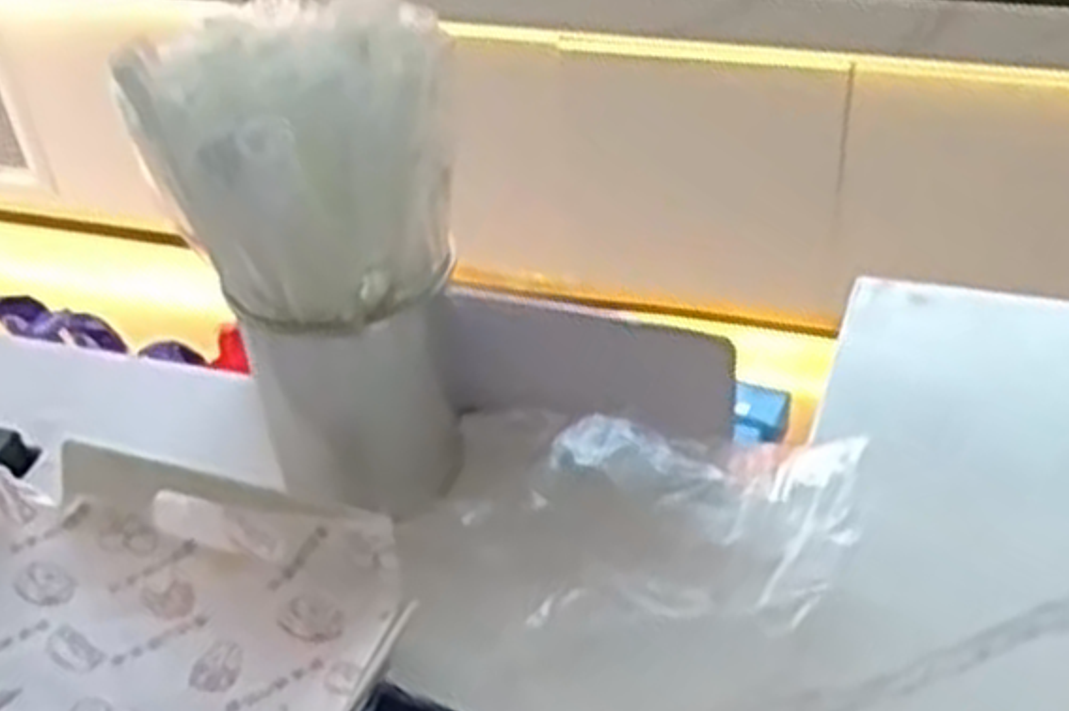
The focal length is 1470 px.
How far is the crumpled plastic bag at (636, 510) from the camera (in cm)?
72.2
